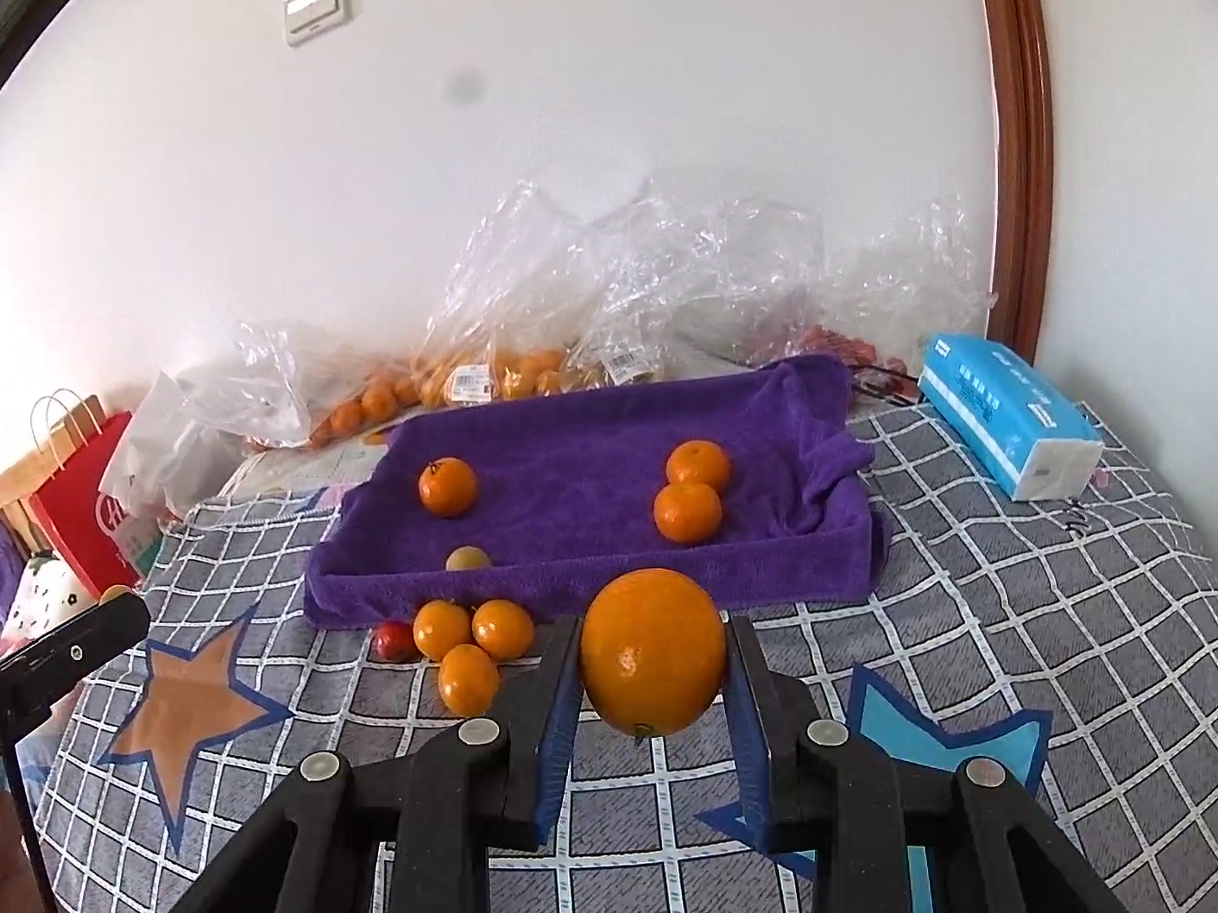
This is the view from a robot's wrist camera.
Quick one: depth of the woven grey checked cover near (1096, 612)?

~22.7 centimeters

need width of the large orange near (650, 632)

~2.9 centimeters

Does the blue tissue pack near (1029, 437) or the purple towel near (568, 472) sit farther from the camera?

the purple towel

